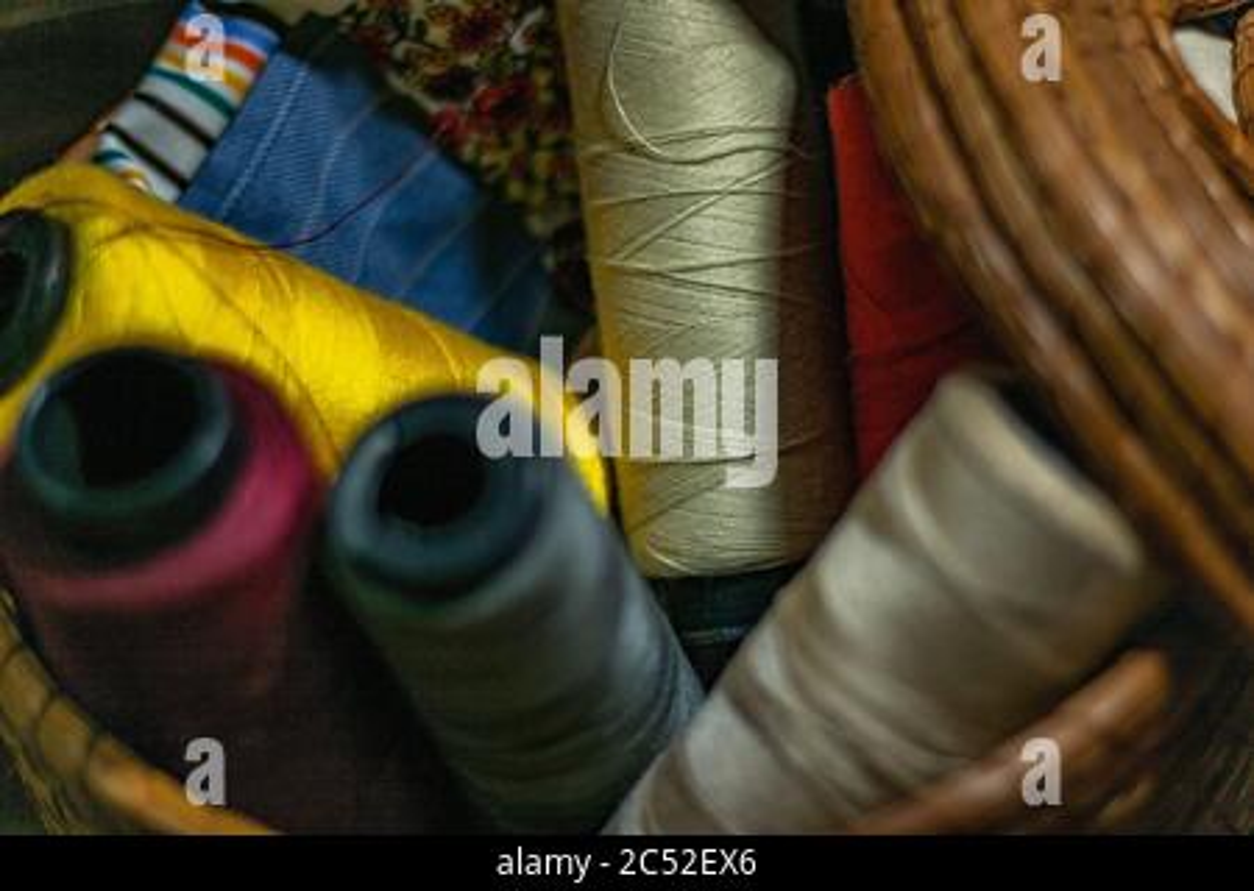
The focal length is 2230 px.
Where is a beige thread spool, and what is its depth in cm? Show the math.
Pixel: (912, 633)
Edge pixels: (650, 833), (1085, 483)
Apparent span = √((1085 - 650)² + (833 - 483)²) = 558 px
Actual span ≈ 9.0 cm
Depth = focal length · actual span / apparent span = 2230 · 9.0 / 558 = 36.0 cm
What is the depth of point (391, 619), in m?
0.34
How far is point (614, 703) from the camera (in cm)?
37.3
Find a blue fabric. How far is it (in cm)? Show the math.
Pixel: (355, 162)
Edge pixels: (246, 104), (539, 318)
Apparent span = √((539 - 246)² + (318 - 104)²) = 363 px
Actual span ≈ 8.3 cm
Depth = focal length · actual span / apparent span = 2230 · 8.3 / 363 = 51.0 cm
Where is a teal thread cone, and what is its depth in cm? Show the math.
Pixel: (505, 616)
Edge pixels: (383, 427), (622, 794)
Apparent span = √((622 - 383)² + (794 - 427)²) = 438 px
Actual span ≈ 6.9 cm
Depth = focal length · actual span / apparent span = 2230 · 6.9 / 438 = 35.1 cm
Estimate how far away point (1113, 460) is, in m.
0.35
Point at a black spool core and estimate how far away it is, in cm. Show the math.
Pixel: (126, 449)
Edge pixels: (26, 491), (232, 410)
Apparent span = √((232 - 26)² + (491 - 410)²) = 221 px
Actual span ≈ 3.5 cm
Depth = focal length · actual span / apparent span = 2230 · 3.5 / 221 = 35.3 cm
